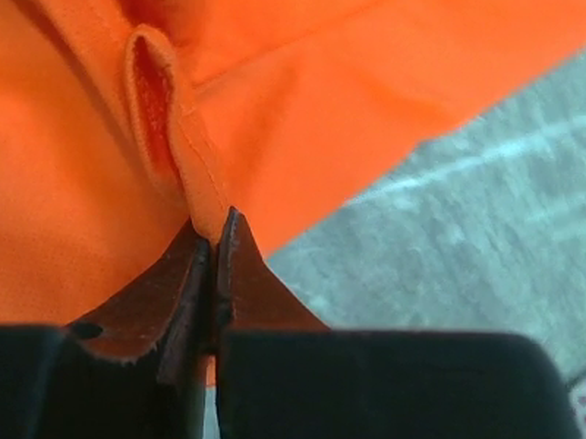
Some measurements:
Input: From the camera, how far is the orange cloth at column 59, row 31?
Output: 18.2 centimetres
Input: Does the end effector have to travel left to line up with the orange cloth at column 59, row 31? Yes or no?
Output: Yes
